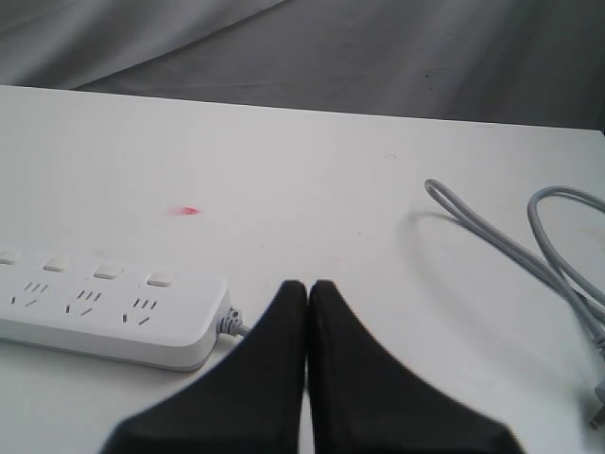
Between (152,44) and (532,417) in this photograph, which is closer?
(532,417)

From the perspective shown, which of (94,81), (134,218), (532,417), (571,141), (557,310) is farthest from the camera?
(94,81)

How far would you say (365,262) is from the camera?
0.411 meters

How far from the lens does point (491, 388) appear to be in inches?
12.08

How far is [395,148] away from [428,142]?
0.163 ft

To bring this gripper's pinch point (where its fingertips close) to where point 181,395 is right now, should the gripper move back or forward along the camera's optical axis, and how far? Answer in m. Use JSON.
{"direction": "back", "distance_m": 0.055}

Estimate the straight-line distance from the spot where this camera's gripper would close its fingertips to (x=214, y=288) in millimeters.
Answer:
227

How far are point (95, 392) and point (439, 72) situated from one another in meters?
1.095

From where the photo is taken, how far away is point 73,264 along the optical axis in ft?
1.176

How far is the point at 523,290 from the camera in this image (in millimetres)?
384

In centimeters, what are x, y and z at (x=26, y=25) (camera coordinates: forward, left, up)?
(121.5, 71.0, 47.1)

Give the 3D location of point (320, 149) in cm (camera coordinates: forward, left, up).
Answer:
(59.3, -2.4, 7.3)

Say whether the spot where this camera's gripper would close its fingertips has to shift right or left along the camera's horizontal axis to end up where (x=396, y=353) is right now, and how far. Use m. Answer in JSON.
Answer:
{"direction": "right", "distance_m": 0.065}

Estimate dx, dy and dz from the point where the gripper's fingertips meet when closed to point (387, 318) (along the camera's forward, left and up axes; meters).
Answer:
(0.236, -0.064, -0.051)

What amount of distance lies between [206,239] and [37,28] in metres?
1.099

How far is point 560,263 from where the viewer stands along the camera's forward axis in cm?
41.2

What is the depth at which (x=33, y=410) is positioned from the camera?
0.289 m

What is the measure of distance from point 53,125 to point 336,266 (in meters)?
0.469

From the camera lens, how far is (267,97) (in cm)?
126.2

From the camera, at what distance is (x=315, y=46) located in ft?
3.856

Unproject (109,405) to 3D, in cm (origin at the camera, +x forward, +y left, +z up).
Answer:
(29.3, 12.0, -12.3)

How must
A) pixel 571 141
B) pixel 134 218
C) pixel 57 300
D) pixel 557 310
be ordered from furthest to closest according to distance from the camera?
pixel 571 141 > pixel 134 218 > pixel 557 310 > pixel 57 300

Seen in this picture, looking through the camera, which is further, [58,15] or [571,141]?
[58,15]

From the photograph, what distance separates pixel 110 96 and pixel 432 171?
1.676ft

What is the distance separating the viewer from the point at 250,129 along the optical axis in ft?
2.108

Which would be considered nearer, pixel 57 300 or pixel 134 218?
pixel 57 300

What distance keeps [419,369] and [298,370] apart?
26.7cm
